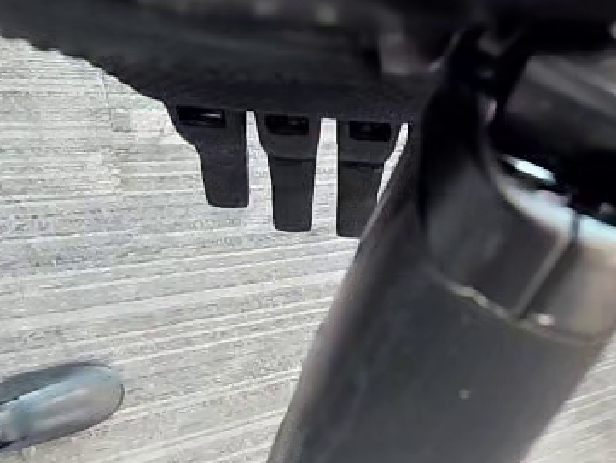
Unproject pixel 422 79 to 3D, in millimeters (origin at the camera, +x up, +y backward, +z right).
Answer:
(18, -60, 14)

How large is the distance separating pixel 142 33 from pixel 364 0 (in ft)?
0.082

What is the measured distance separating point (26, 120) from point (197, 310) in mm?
272

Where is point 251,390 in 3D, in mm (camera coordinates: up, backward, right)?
(-189, -626, -65)

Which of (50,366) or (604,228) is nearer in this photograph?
(604,228)

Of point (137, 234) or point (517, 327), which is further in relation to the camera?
point (137, 234)

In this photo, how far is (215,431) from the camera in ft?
2.014

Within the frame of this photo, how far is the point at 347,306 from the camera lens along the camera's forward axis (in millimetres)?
64

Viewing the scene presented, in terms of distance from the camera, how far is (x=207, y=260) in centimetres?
63.0

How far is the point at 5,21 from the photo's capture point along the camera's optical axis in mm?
61

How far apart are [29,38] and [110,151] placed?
589mm

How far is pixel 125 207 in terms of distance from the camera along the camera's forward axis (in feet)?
2.028

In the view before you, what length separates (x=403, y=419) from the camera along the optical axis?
0.193 ft

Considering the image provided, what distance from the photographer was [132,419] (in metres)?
0.597

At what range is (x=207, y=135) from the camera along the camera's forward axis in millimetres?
131

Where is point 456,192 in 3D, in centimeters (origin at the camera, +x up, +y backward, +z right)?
(0.4, -5.1, 1.5)

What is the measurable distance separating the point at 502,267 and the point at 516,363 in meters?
0.011

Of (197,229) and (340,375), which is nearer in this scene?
(340,375)

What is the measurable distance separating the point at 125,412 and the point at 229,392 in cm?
11.0

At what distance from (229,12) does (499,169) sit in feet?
0.101

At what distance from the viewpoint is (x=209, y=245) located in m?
0.633
